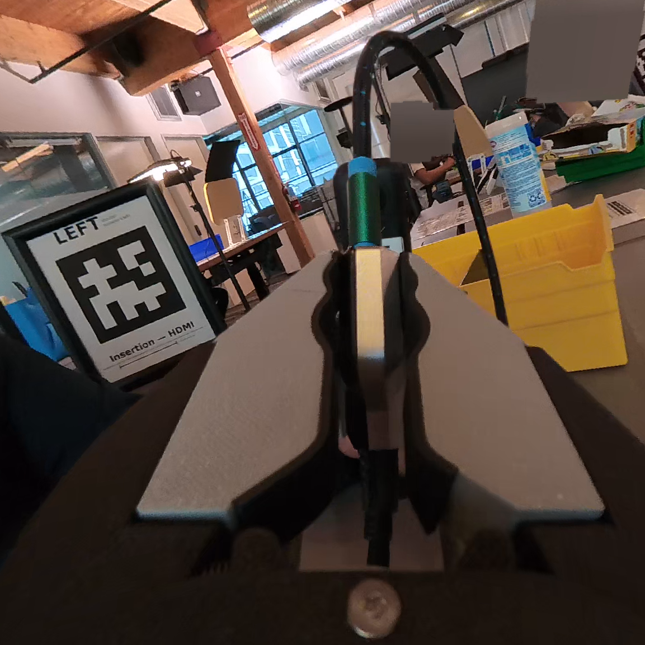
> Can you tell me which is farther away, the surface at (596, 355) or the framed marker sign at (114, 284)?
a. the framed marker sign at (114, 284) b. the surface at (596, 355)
a.
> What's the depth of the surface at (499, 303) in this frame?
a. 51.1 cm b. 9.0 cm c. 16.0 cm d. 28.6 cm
d.
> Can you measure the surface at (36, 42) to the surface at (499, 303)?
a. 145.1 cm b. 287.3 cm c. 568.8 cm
c.
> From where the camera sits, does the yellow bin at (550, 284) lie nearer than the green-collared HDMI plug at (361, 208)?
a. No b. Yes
a.
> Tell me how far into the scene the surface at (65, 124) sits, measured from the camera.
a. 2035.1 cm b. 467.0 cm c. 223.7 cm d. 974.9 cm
b.
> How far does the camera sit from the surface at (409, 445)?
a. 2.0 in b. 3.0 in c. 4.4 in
b.
